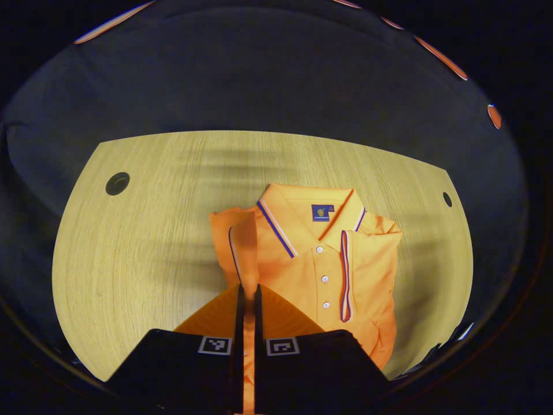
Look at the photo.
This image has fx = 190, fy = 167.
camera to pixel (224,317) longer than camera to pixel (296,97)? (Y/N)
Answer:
N
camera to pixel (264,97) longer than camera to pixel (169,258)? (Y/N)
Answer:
Y
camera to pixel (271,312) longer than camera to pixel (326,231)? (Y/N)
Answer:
N
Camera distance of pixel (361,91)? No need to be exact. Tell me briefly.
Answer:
Pixel (361,91) sits about 24 centimeters away.
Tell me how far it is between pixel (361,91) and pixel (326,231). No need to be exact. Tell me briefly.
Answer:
That's roughly 28 centimeters.
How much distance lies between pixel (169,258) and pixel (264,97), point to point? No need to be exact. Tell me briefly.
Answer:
It's about 33 centimeters.
